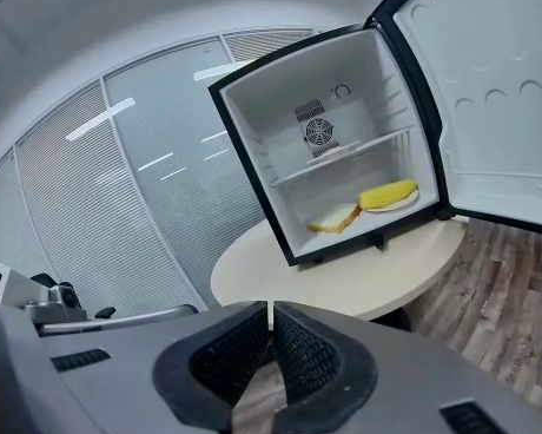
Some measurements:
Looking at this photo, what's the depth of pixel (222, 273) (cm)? 61.8 cm
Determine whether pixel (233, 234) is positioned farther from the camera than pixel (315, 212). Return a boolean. True
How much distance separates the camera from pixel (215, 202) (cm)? 132.4 cm
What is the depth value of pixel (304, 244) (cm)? 42.3 cm
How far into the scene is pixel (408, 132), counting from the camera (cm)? 32.9 cm
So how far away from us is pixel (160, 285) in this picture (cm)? 126.6 cm
